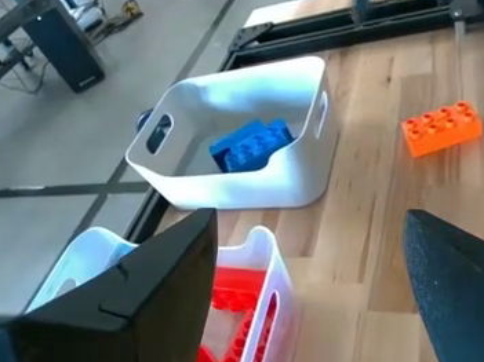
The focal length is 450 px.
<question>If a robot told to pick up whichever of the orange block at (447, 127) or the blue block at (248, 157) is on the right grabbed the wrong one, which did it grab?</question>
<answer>The blue block</answer>
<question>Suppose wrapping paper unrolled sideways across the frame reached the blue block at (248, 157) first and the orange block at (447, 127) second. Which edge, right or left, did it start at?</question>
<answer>Left</answer>
